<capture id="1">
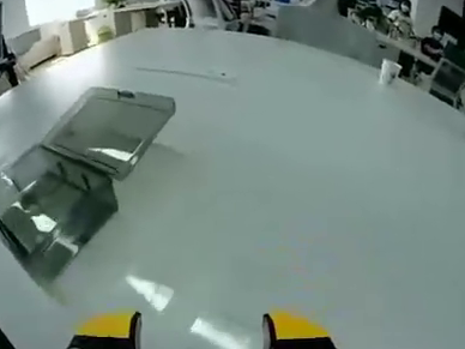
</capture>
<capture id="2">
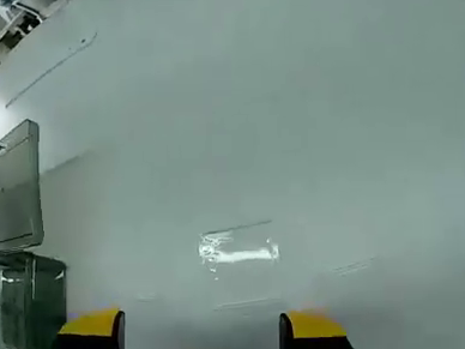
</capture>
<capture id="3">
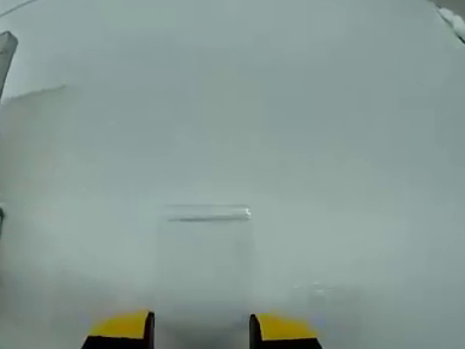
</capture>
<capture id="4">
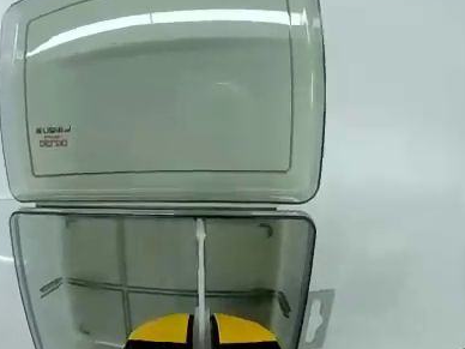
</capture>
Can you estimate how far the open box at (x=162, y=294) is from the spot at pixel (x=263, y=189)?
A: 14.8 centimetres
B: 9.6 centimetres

B: 9.6 centimetres

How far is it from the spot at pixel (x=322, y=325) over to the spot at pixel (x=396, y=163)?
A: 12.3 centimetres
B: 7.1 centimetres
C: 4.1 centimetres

A: 12.3 centimetres

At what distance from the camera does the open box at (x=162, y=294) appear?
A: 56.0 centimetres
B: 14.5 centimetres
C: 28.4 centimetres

B: 14.5 centimetres

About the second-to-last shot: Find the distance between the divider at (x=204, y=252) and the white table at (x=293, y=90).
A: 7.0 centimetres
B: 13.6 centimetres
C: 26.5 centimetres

B: 13.6 centimetres

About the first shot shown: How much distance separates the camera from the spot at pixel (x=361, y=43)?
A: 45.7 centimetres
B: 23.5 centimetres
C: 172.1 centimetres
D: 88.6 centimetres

D: 88.6 centimetres

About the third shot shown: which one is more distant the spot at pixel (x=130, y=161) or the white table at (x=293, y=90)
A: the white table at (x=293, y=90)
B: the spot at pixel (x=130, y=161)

A: the white table at (x=293, y=90)

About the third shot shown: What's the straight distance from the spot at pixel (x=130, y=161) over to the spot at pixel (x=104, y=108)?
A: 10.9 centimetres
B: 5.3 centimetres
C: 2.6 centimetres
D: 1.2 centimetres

B: 5.3 centimetres

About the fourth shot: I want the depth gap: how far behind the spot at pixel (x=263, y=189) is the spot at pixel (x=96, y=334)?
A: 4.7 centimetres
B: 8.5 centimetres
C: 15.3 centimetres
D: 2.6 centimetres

D: 2.6 centimetres

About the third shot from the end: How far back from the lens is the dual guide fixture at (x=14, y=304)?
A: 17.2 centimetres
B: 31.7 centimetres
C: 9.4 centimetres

A: 17.2 centimetres

